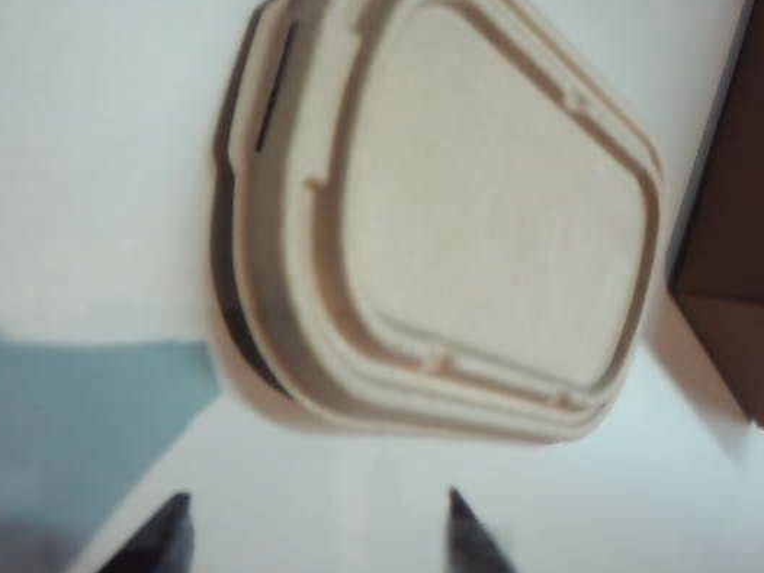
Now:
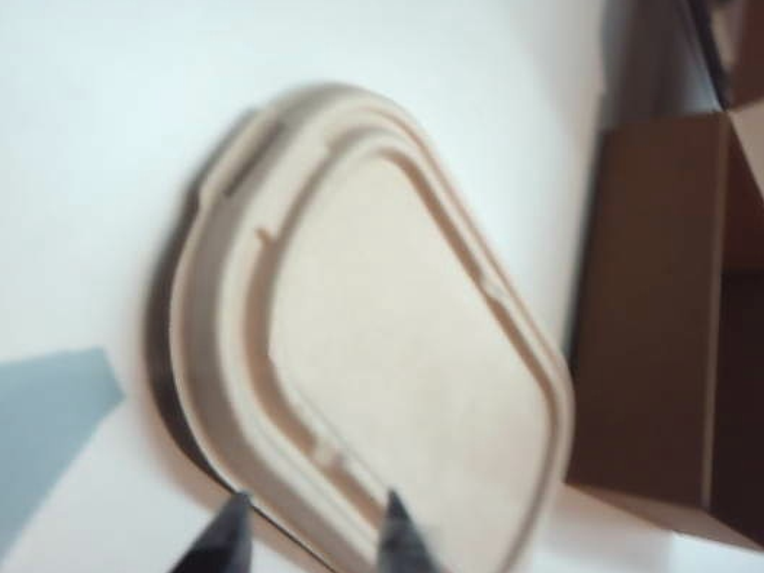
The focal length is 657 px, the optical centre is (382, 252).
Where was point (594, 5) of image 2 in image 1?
out of view
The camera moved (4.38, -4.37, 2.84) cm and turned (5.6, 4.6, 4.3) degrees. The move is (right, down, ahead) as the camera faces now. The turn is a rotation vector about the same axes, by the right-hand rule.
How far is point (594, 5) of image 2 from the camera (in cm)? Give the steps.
Same point in image 1: out of view, so can't triangulate
Estimated depth ≈ 35.7 cm
